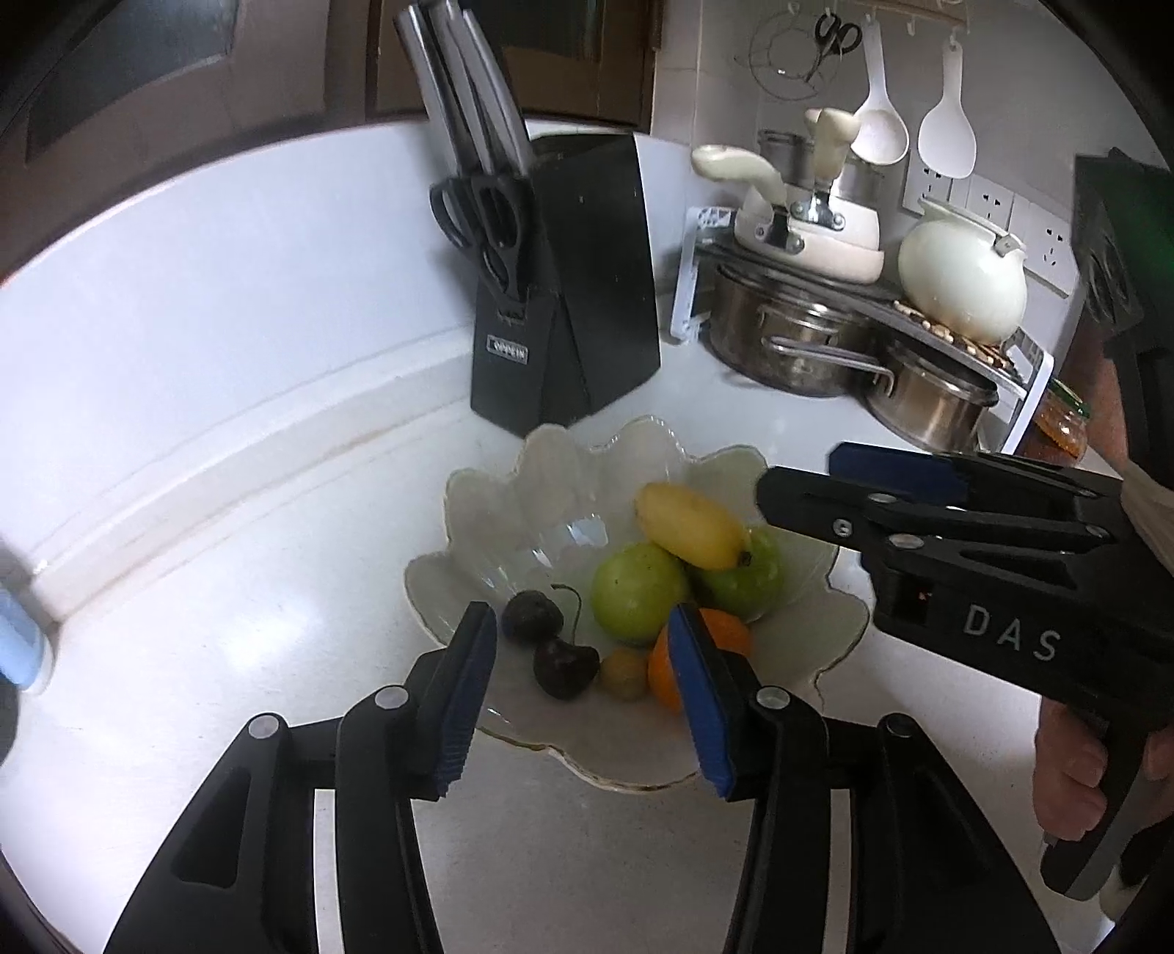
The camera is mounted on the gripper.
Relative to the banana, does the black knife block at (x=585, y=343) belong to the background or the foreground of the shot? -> The background.
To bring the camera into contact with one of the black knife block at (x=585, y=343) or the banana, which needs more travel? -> The black knife block.
